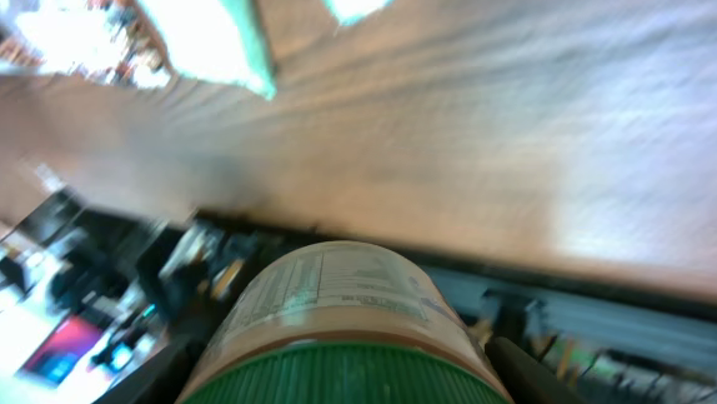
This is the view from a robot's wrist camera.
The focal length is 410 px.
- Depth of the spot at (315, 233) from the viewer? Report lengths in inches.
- 16.7 inches
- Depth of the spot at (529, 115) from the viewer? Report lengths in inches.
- 8.2 inches
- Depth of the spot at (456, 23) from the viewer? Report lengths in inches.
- 7.4 inches
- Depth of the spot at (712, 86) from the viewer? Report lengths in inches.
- 6.4 inches
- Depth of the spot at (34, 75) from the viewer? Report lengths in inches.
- 16.8 inches
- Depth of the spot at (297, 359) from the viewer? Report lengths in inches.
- 2.5 inches
